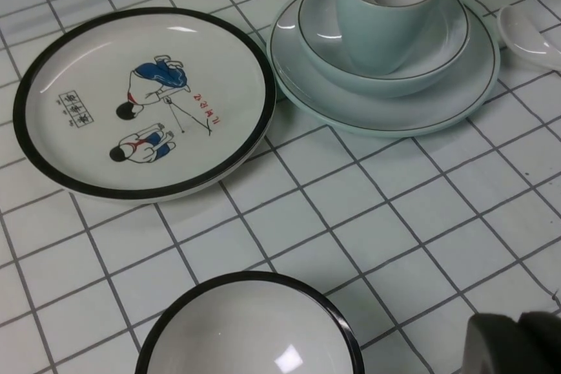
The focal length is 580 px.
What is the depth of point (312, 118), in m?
0.450
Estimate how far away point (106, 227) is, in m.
0.397
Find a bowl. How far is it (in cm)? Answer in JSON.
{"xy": [249, 364], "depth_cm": 33.4}
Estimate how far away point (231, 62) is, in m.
0.463
